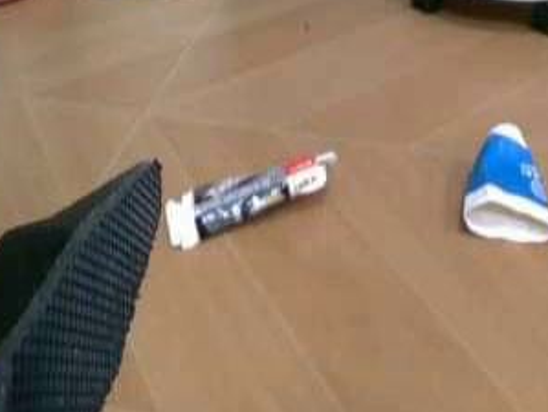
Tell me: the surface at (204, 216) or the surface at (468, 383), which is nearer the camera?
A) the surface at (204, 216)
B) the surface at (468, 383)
B)
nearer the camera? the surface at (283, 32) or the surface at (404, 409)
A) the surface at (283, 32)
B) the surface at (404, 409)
B)
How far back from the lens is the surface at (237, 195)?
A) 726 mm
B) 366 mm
A)
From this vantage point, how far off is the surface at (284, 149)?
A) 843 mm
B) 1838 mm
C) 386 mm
A)
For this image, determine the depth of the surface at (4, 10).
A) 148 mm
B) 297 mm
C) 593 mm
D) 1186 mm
D)
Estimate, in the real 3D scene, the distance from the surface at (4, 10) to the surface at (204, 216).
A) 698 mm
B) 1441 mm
A)
